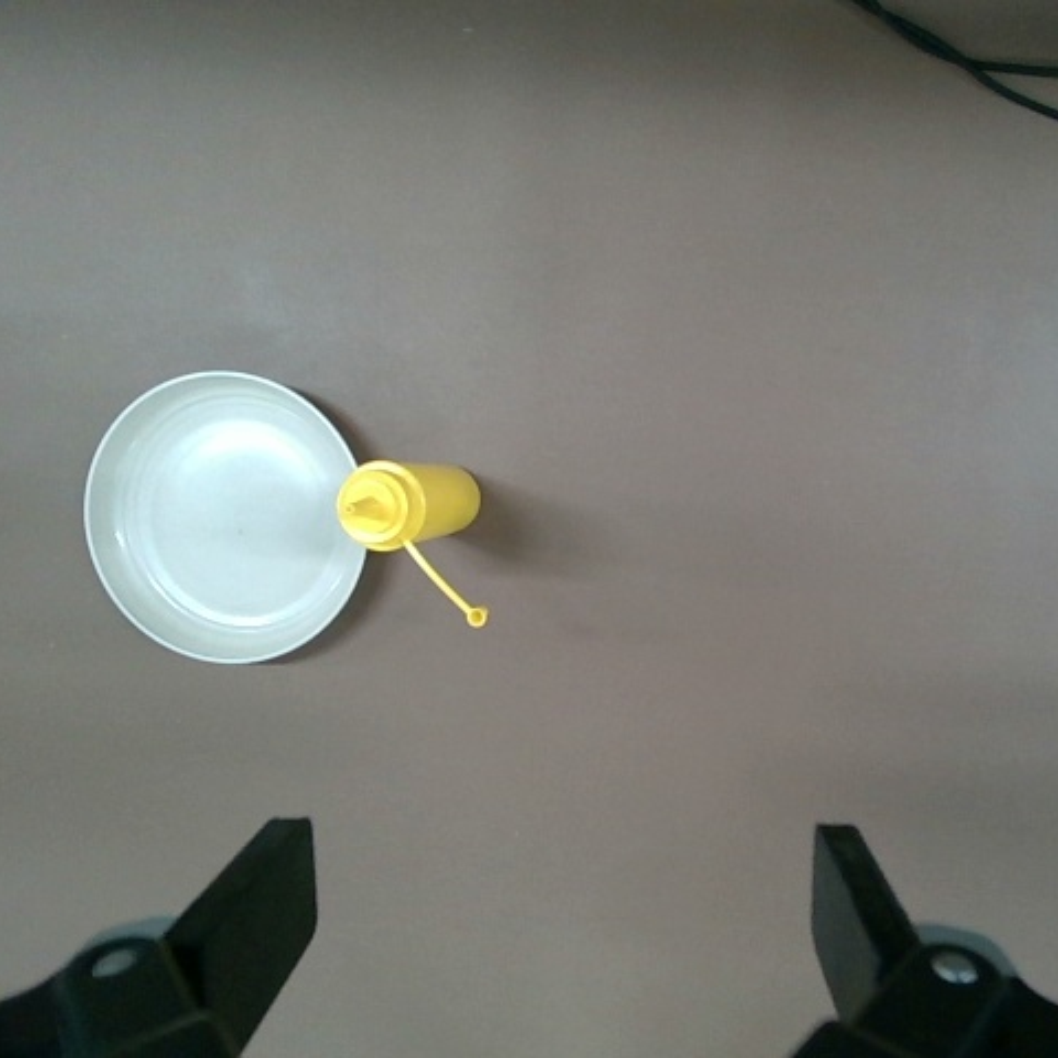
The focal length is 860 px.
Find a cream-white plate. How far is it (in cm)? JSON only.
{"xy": [221, 552], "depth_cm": 59.3}
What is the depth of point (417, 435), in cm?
58.5
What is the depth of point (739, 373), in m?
0.569
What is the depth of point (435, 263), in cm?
57.4
